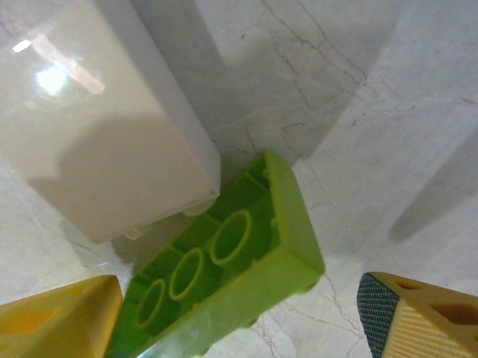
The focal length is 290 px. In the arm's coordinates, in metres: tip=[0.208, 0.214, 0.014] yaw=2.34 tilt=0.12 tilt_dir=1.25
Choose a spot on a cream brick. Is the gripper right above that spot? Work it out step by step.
Cream brick: at (97, 127)
Going straight down, the gripper lands at: (239, 279)
Offset right in the picture ≈ -0.024 m
Offset up in the picture ≈ 0.061 m
Picture right, in the arm's axes = (cos(yaw), sin(yaw)) = (cos(2.34), sin(2.34)) = (-0.696, 0.718)
Picture up, in the arm's axes = (-sin(yaw), cos(yaw)) = (-0.718, -0.696)
Move = offset right × picture right + offset up × picture up = -0.024 × (-0.696, 0.718) + 0.061 × (-0.718, -0.696) = (-0.027, -0.060) m
New position = tip + move = (0.208, 0.214) + (-0.027, -0.060) = (0.181, 0.154) m
Distance to move = √((-0.027)² + (-0.060)²) = 0.066 m
Lined up (within 0.02 m)? 0.066 ≥ 0.02, so no
